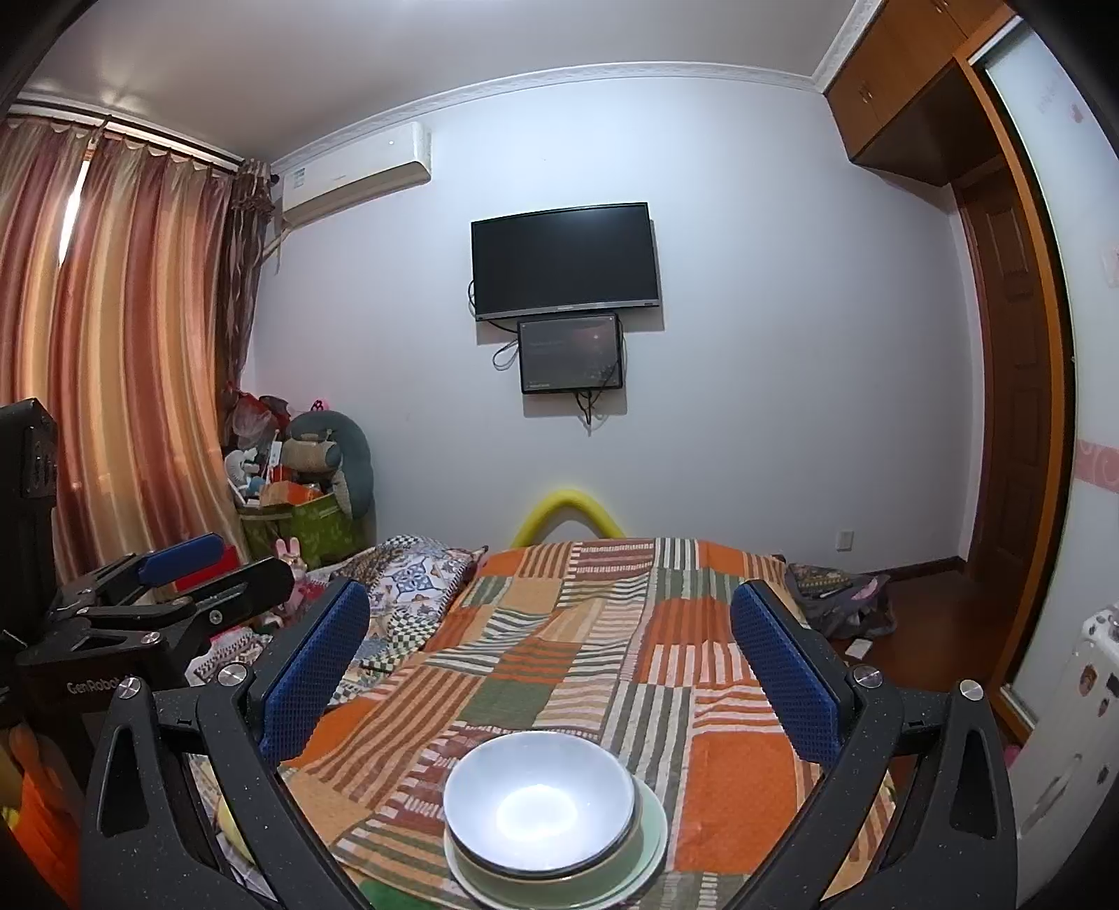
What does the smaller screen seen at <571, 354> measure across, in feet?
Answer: Approximately 1.3 feet.
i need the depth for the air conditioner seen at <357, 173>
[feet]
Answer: Approximately 5.2 feet.
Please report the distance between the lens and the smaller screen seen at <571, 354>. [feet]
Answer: Approximately 5.3 feet.
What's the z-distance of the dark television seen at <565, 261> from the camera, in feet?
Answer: Approximately 5.1 feet.
